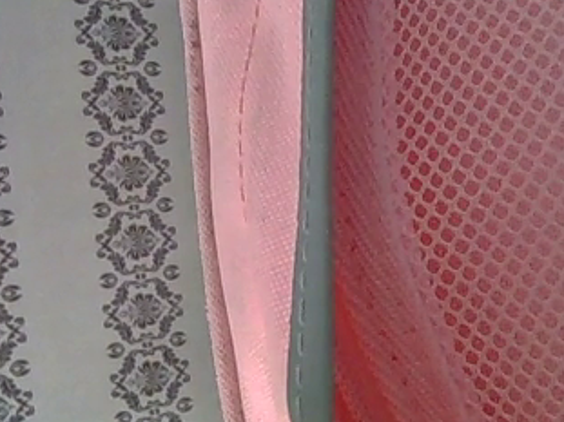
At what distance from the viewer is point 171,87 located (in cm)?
64.2

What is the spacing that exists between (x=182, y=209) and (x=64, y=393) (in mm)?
184

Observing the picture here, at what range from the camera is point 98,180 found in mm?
609

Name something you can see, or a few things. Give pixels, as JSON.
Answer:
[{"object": "grey strip", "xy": [318, 151]}]

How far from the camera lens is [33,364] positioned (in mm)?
580

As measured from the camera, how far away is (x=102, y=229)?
61.0 cm

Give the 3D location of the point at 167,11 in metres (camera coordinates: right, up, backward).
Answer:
(-0.100, 0.176, -0.643)

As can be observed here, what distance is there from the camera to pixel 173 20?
64.5 centimetres

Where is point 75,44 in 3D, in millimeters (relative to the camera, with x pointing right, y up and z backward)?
(-171, 138, -605)

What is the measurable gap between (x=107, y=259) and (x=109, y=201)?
49mm

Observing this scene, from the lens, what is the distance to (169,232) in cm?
63.6

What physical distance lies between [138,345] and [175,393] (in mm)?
56

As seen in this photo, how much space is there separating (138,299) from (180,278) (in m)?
0.041

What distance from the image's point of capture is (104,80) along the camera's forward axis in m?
0.615

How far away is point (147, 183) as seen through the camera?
62.9 cm
